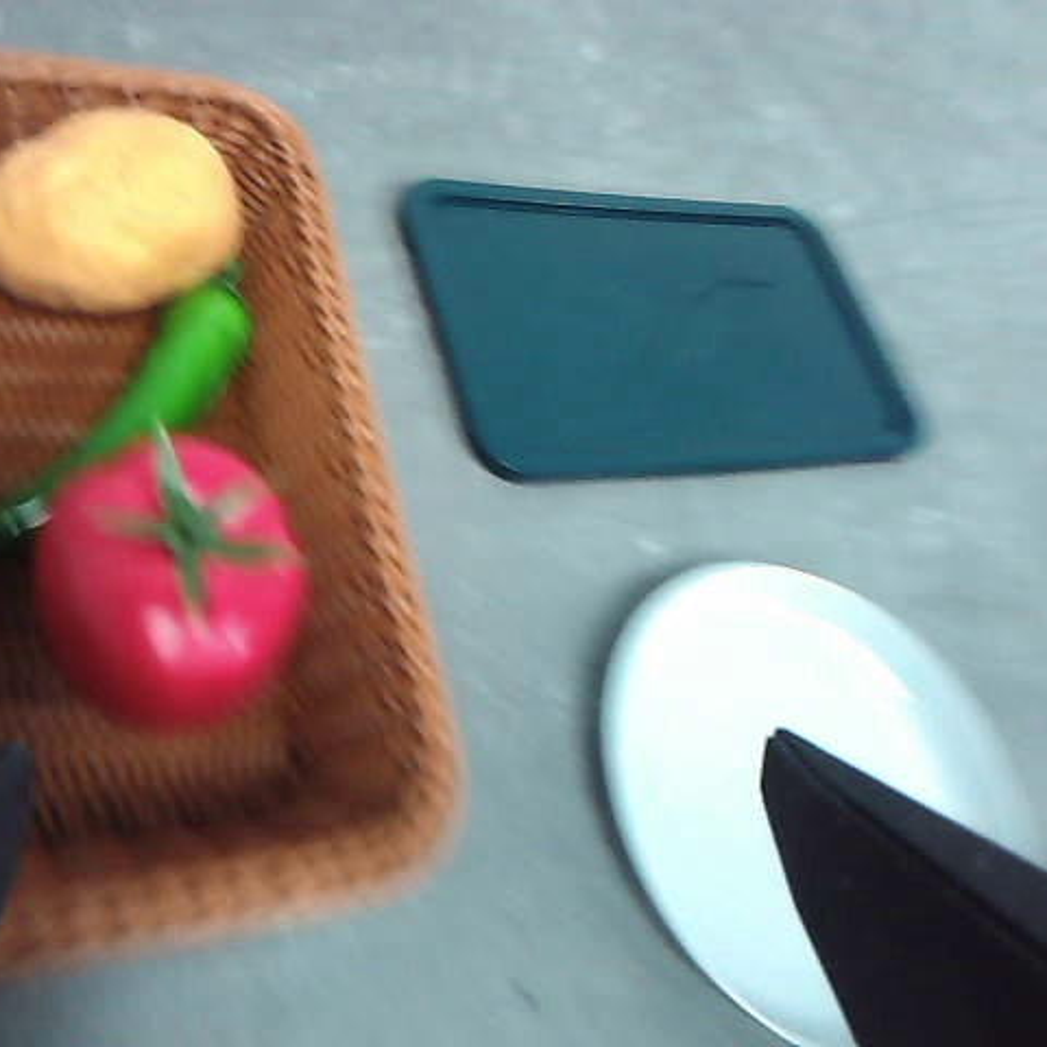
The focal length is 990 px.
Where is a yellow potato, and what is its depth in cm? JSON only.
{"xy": [105, 208], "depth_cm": 32.9}
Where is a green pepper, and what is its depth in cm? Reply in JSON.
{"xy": [134, 402], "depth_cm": 33.4}
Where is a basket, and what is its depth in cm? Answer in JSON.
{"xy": [352, 467], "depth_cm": 32.5}
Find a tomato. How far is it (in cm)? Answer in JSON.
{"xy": [171, 576], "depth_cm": 26.6}
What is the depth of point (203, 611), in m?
0.266
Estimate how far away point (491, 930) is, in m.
0.334
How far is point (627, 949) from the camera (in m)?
0.346
